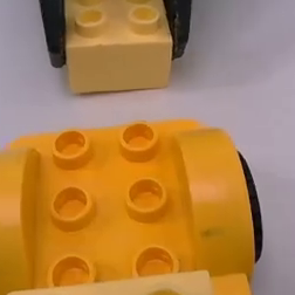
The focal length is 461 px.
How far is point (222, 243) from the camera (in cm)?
8.9
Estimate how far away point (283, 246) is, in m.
0.114
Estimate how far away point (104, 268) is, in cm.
9.2
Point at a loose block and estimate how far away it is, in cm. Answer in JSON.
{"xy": [117, 66], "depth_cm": 14.3}
